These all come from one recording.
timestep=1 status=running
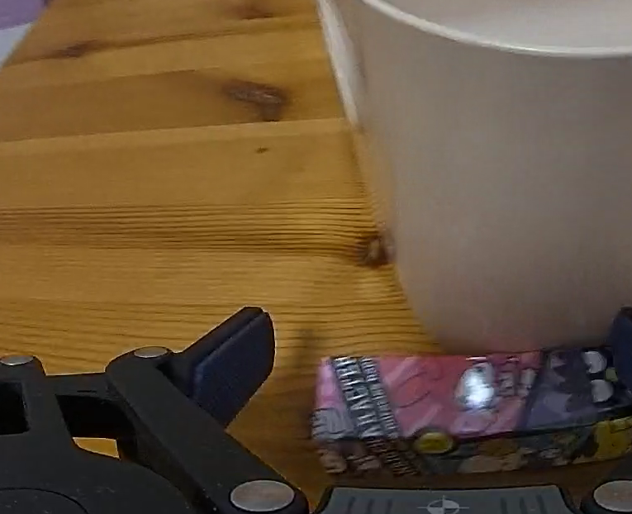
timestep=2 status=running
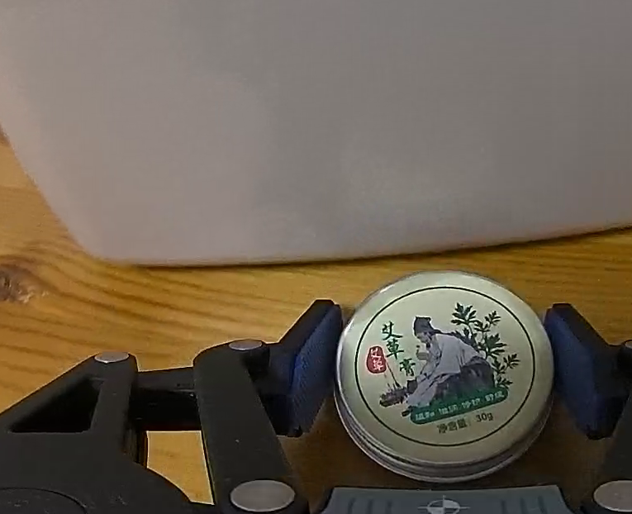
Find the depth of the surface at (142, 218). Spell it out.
six inches

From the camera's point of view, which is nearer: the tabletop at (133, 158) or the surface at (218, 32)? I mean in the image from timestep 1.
the tabletop at (133, 158)

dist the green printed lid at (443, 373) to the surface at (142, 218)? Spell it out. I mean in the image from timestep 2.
three inches

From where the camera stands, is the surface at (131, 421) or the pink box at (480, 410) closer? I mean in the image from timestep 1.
the surface at (131, 421)

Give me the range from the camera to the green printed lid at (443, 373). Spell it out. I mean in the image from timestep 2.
five inches

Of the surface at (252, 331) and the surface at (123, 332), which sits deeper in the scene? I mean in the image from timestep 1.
the surface at (123, 332)

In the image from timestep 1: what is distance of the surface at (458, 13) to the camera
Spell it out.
eleven inches

